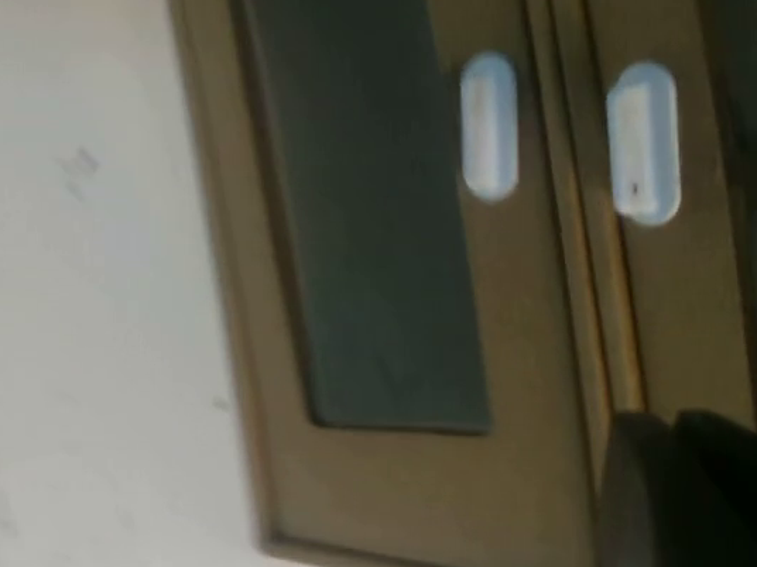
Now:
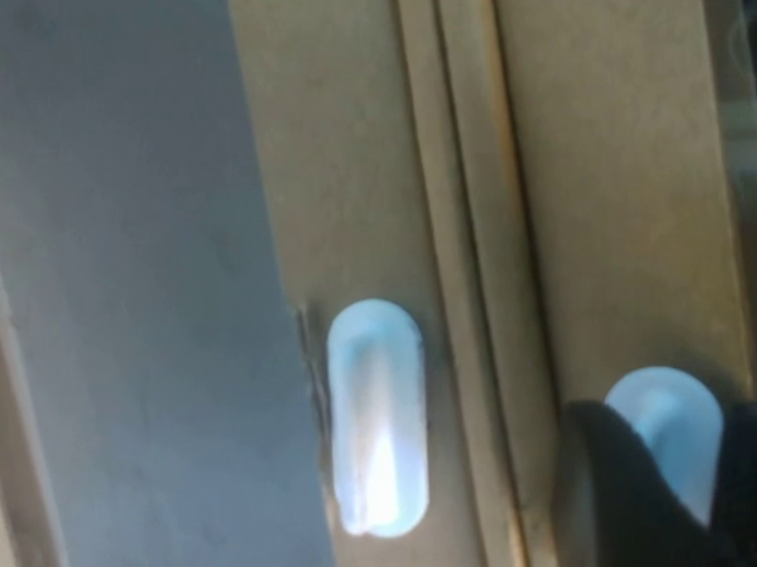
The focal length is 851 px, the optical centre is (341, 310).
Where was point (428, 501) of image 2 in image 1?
[504, 180]
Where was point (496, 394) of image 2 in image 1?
[544, 113]
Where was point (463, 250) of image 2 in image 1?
[527, 29]
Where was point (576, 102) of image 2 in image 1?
out of view
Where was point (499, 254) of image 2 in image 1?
[547, 29]
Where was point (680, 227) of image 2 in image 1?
[646, 3]
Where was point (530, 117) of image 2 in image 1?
out of view
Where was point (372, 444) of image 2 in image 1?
[471, 144]
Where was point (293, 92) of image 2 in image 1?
out of view
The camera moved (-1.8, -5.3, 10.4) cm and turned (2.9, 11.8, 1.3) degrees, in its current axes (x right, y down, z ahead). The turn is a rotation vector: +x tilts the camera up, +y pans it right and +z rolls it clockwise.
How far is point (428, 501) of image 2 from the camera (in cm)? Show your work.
Same point in image 1: (504, 180)
Lens distortion: small
Without the rotation = (504, 180) rotated by (-2.9, -11.8, -1.3) degrees = (324, 224)
Disparity in y = 224 - 501 = -277 px
Pixels from centre = 224 - 310 = -86 px
Depth = (focal length * move down - pixels from centre * move ahead) / disparity = (851 * (-5.3) - (-86) * 10.4) / (-277) = (-4510.3 - (-894.4)) / (-277) = -3615.9 / (-277) = 13.1 cm
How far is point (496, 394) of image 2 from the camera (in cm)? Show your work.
Same point in image 1: (544, 113)
Lens distortion: small
Without the rotation = (544, 113) rotated by (-2.9, -11.8, -1.3) degrees = (360, 160)
Disparity in y = 160 - 394 = -234 px
Pixels from centre = 160 - 310 = -150 px
Depth = (focal length * move down - pixels from centre * move ahead) / disparity = (851 * (-5.3) - (-150) * 10.4) / (-234) = (-4510.3 - (-1560)) / (-234) = -2950.3 / (-234) = 12.6 cm
